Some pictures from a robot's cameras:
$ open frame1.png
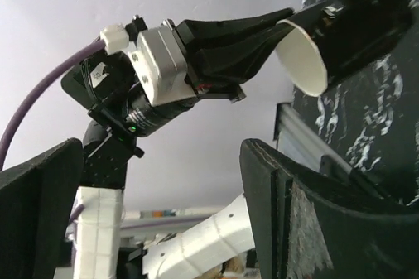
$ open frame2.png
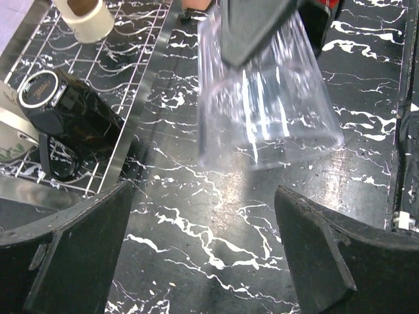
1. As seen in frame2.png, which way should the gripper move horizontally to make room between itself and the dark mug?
Right.
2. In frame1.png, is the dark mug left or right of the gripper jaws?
Right.
